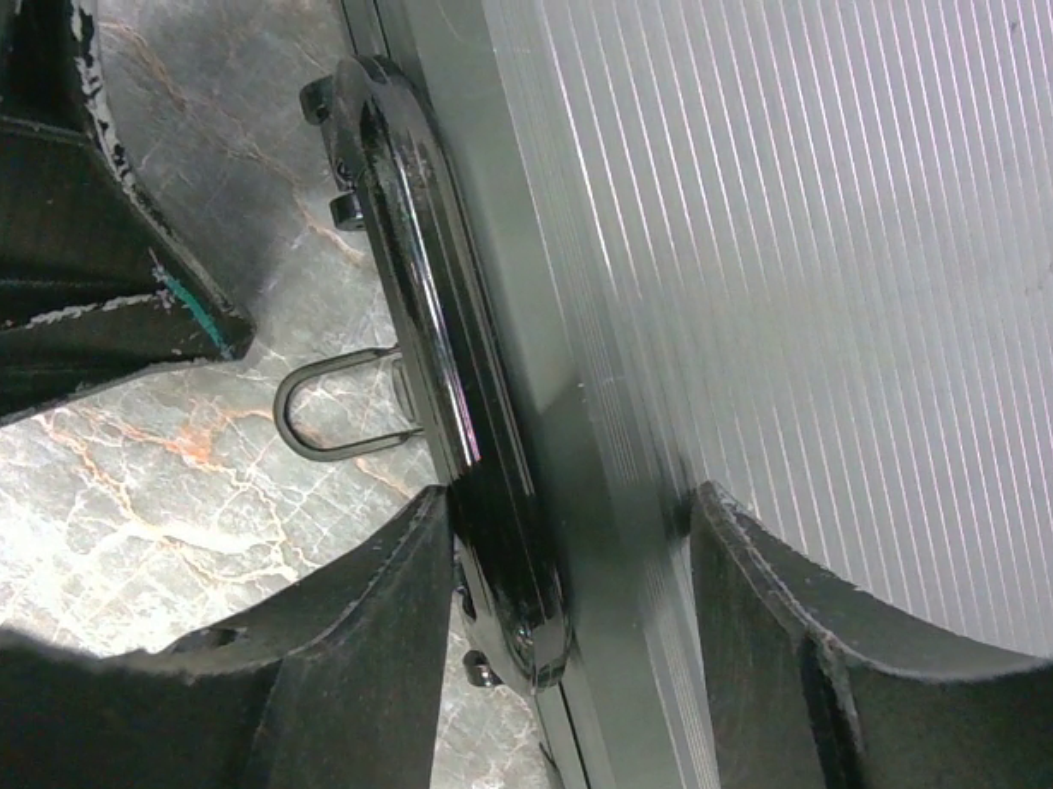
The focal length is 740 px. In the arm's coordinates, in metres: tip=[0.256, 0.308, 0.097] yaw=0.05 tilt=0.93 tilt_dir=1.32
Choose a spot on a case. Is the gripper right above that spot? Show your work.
Case: pixel (853, 308)
Going straight down, the gripper lands at: (574, 496)
Offset right in the image: about 0.064 m
Offset up in the image: about 0.040 m
Image right, in the arm's axes = (cos(yaw), sin(yaw)) = (cos(0.05), sin(0.05)) = (0.999, 0.050)
Image up, in the arm's axes = (-sin(yaw), cos(yaw)) = (-0.050, 0.999)
Move = offset right * image right + offset up * image up = 0.064 * (0.999, 0.050) + 0.040 * (-0.050, 0.999) = (0.062, 0.043) m
New position = tip + move = (0.256, 0.308) + (0.062, 0.043) = (0.318, 0.351) m
Length of the move = sqrt(0.062^2 + 0.043^2) = 0.075 m
Lined up (within 0.02 m)? 0.075 >= 0.02, so no
